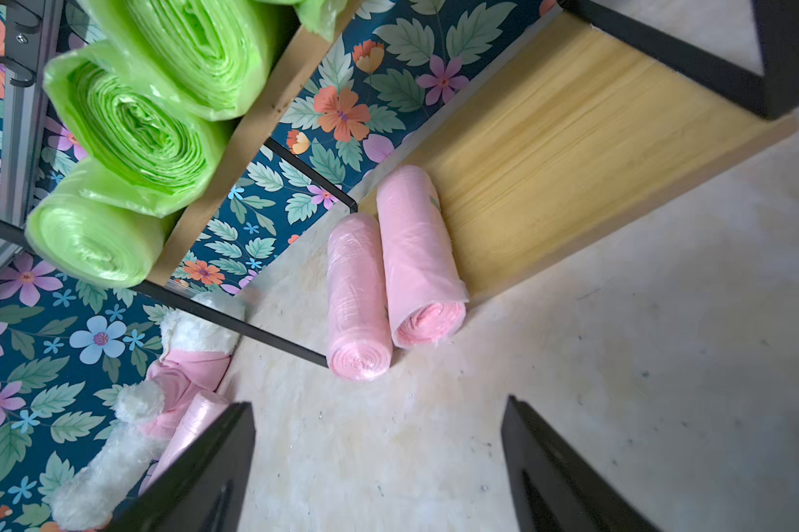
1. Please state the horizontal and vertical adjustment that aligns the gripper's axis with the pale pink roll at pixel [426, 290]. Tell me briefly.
Move 3.2 centimeters right and 2.3 centimeters down.
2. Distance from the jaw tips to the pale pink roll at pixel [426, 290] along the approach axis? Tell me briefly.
9.1 centimeters or so.
